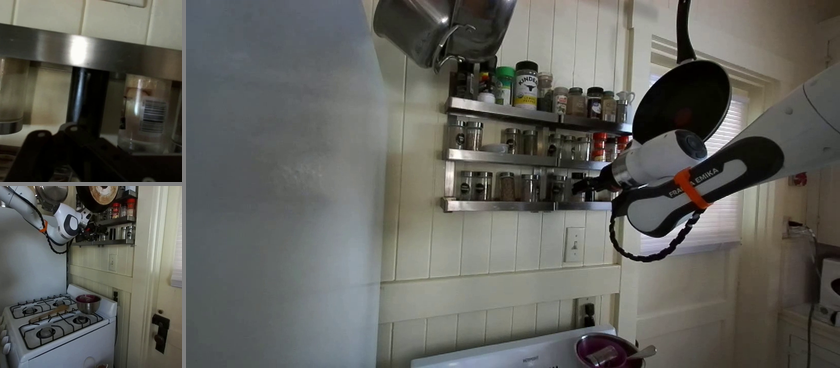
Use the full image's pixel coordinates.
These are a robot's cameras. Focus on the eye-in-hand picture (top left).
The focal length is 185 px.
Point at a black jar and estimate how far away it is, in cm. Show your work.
Location: (88, 101)
Endpoints: (68, 100), (104, 104)
Size in the image = √((104 - 68)² + (104 - 100)²) = 36 px
True size ≈ 3.8 cm
Depth = focal length × true size / size in the image = 185 × 3.8 / 36 = 19.5 cm
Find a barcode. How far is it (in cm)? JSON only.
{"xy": [153, 111], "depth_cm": 16.4}
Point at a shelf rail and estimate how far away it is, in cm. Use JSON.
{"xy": [100, 53], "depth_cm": 14.7}
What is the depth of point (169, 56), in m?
0.150
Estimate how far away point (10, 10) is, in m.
0.228
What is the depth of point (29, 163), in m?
0.087
